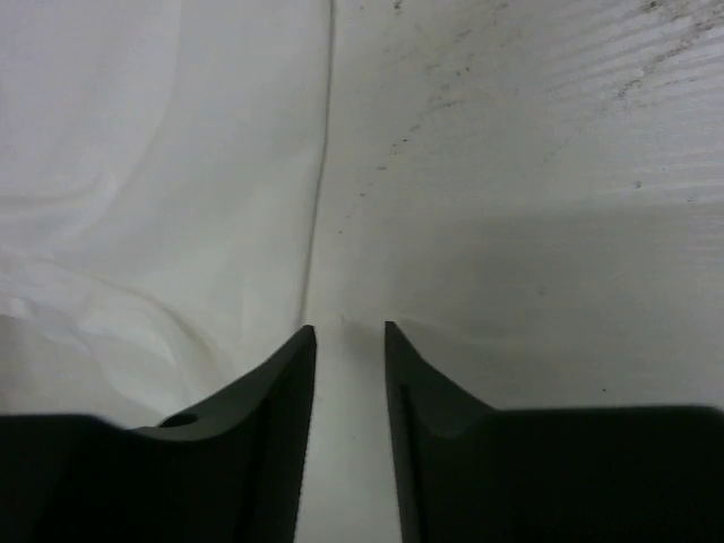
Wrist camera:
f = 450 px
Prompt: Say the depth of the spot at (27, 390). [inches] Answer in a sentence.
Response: From the viewpoint of this photo, the spot at (27, 390) is 14.7 inches away.

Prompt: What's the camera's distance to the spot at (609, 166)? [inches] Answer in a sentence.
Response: The z-distance from the camera to the spot at (609, 166) is 4.5 inches.

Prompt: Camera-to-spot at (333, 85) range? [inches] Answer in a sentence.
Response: The spot at (333, 85) appears at a camera distance of 6.0 inches.

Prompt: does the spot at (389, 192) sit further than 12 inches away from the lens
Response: Nope.

